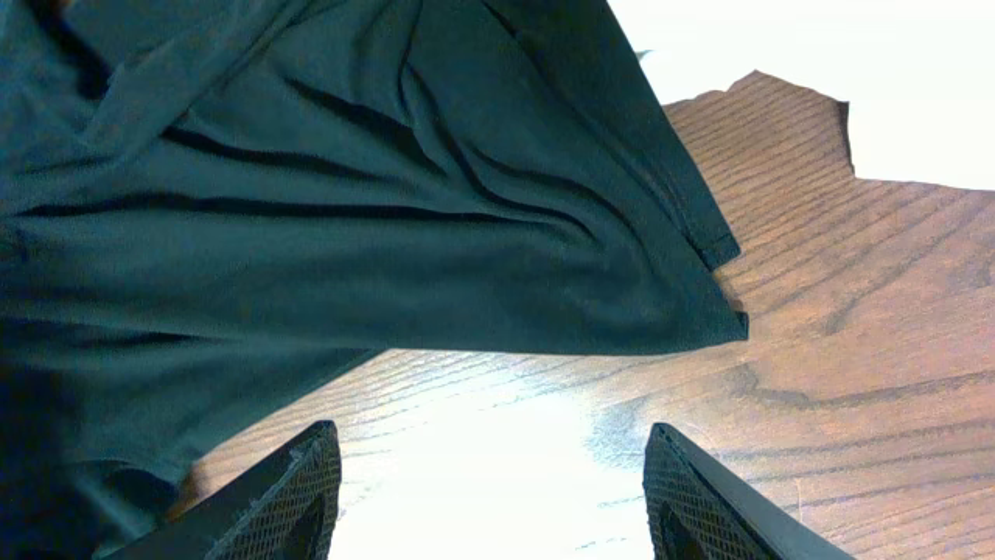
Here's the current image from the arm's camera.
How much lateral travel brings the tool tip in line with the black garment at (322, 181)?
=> 10.3 cm to the left.
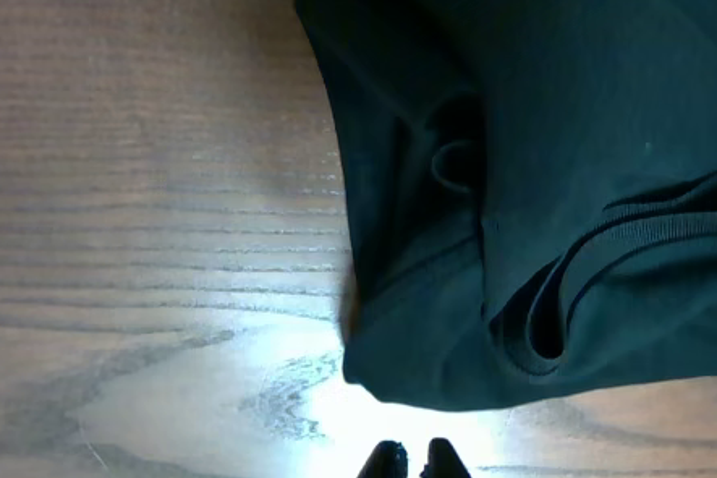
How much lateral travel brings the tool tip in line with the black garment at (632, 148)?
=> 7.2 cm to the right.
